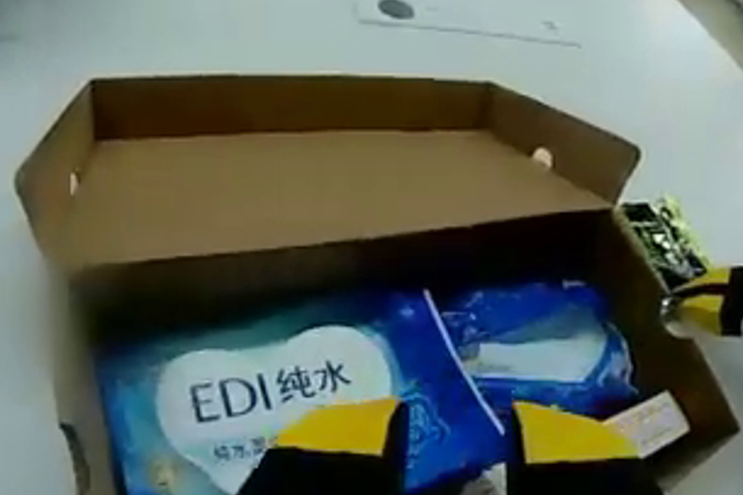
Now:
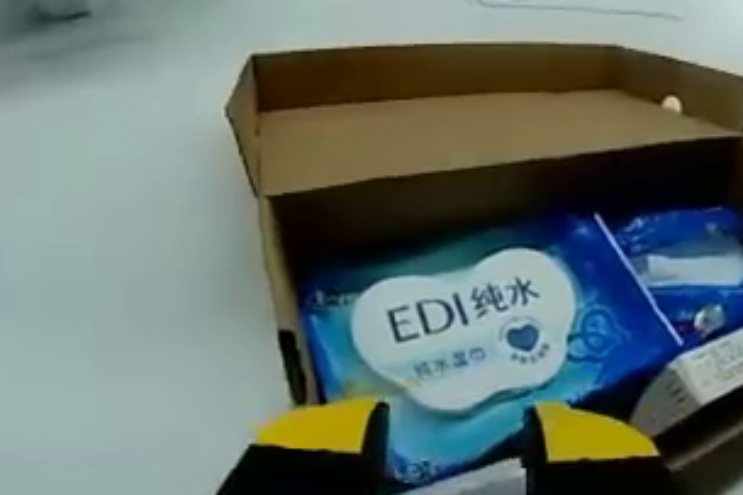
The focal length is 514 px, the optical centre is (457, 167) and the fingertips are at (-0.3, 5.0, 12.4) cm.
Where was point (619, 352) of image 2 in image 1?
[436, 447]
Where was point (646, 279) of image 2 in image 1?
[473, 369]
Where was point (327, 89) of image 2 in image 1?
[173, 119]
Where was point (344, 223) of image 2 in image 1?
[146, 294]
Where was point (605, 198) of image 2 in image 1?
[443, 269]
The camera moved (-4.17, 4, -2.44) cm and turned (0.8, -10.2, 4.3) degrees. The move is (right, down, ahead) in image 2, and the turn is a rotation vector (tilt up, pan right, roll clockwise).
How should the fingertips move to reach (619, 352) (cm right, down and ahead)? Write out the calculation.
Same point in image 1: (436, 447)
Lens distortion: too large to triangulate
Depth ≈ 23.1 cm
Right of the camera ≈ 7.9 cm
Down from the camera ≈ 9.0 cm
From the fingertips = (right, down, depth) − fingertips = (7.9, 9.0, 23.1) − (-0.3, 5.0, 12.4) = (8.2, 4.0, 10.7) cm
If I closed now, would that point be between the fingertips? no
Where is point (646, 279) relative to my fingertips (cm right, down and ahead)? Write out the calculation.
Same point in image 1: (473, 369)
Lens distortion: small
Without the rotation = (473, 369) rotated by (-0.8, 10.2, -4.3) degrees = (582, 377)
Shift in y = 377 − 279 = 98 px
Pixels from centre = 377 − 167 = 210 px
Depth = (focal length × move down − pixels from centre × move ahead) ÷ shift = (514 × 4 − 210 × (-2.44)) ÷ 98 = (2056 − (-512.4)) ÷ 98 = 2568.4 ÷ 98 = 26.2 cm
Right of the camera ≈ 10.3 cm
Down from the camera ≈ 6.1 cm
From the fingertips = (right, down, depth) − fingertips = (10.3, 6.1, 26.2) − (-0.3, 5.0, 12.4) = (10.6, 1.1, 13.8) cm
If I closed now, would that point be between the fingertips? no
